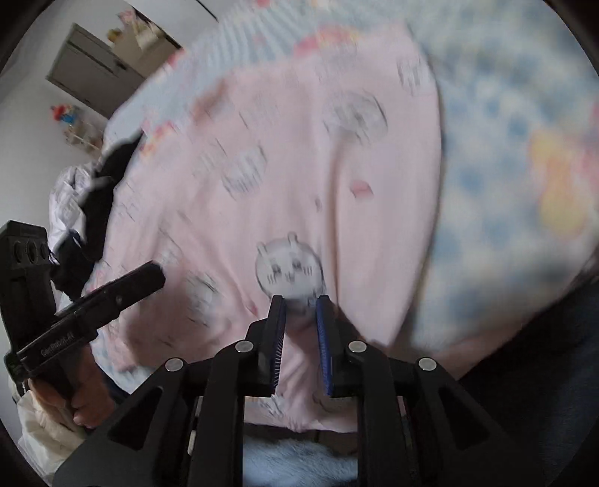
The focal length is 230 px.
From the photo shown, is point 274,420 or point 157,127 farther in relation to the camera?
point 157,127

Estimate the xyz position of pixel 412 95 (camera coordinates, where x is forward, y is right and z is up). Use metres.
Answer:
(0.111, 0.077, 0.100)

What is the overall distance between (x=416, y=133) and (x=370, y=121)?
0.109 feet

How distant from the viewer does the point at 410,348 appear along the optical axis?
0.289 feet

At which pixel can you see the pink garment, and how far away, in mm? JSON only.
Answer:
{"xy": [299, 180], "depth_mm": 143}

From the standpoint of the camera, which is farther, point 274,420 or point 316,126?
point 316,126

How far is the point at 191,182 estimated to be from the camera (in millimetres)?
211

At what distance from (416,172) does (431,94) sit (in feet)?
0.214

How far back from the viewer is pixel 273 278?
0.134m

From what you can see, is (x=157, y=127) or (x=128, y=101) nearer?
(x=157, y=127)

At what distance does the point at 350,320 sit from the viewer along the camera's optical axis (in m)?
0.105

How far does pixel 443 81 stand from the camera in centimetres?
9.8

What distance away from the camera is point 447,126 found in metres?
0.094

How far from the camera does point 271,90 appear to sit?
20.0cm

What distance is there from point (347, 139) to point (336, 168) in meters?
0.023

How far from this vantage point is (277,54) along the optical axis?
0.236 meters

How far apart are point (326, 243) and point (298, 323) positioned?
0.046 meters

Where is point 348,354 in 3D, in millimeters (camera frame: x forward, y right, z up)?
(75, 19, -38)
